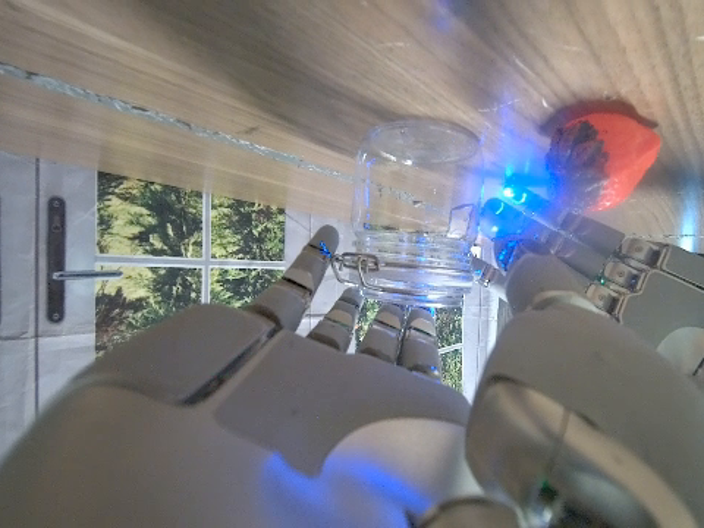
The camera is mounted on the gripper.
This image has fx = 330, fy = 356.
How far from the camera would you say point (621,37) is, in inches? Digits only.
3.1
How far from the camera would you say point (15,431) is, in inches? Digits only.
15.4
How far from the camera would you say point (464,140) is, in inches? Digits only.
5.0
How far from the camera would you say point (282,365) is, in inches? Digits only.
2.7
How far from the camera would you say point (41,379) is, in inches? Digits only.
15.9
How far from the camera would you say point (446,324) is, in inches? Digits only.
34.3
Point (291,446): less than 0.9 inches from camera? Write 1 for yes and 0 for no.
0
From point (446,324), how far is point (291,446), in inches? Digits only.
34.3
